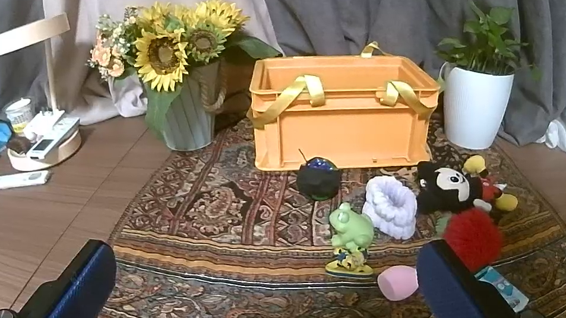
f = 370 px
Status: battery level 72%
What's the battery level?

72%

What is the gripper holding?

Nothing visible.

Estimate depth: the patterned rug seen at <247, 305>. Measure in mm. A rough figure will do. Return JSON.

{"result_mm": 360}

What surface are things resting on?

They are on a patterned rug over a brown floor.

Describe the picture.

An orange crate with yellow ribbon handles stands on a patterned rug between sunflowers and a potted plant, with small toys and soft items scattered in front of it.

